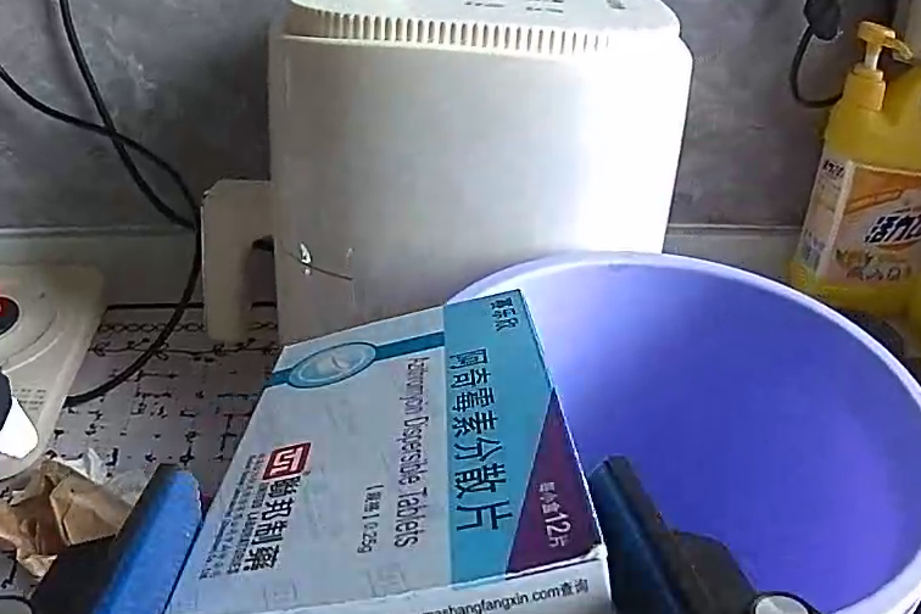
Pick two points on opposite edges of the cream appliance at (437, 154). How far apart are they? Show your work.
Actual size ≈ 18.7 cm
Edge pixels: (270, 147), (677, 166)
Size in pixels = √((677 − 270)² + (166 − 147)²) = 407 px
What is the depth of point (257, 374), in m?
0.496
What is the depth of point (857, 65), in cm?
46.9
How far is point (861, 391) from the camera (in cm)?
24.9
